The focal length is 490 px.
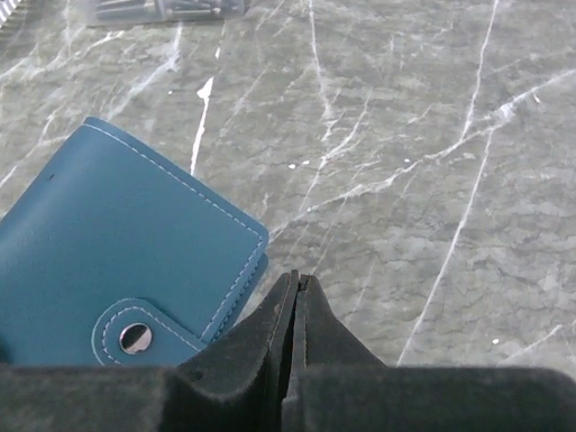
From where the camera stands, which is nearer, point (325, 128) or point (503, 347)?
point (503, 347)

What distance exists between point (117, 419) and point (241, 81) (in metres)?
0.368

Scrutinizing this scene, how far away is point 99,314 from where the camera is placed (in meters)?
0.146

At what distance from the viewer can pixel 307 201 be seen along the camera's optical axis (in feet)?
1.115

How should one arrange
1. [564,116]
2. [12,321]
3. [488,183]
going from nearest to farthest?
[12,321] → [488,183] → [564,116]

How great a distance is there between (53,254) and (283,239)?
199mm

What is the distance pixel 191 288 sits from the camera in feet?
0.519

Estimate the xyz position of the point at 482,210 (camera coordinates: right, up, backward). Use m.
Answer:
(0.139, 0.004, -0.340)

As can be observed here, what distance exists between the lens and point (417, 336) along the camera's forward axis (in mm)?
303

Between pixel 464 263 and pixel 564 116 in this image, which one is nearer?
pixel 464 263

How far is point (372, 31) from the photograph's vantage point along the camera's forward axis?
405mm

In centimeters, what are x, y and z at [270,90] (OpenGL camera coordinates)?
(-1.3, 9.6, -37.8)

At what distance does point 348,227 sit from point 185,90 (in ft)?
0.535

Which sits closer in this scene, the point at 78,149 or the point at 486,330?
the point at 78,149

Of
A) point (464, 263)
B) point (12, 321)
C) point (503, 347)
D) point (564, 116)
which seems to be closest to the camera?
point (12, 321)

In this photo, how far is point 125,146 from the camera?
0.488ft

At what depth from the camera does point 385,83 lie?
0.383 m

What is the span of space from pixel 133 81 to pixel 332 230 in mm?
192

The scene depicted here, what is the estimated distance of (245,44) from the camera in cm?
39.6

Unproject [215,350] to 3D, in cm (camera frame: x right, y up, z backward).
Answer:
(-1.3, -2.4, -8.6)

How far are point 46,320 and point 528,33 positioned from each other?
42.9 centimetres

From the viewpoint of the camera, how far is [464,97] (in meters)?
0.380

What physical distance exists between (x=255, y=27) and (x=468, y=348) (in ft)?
0.967
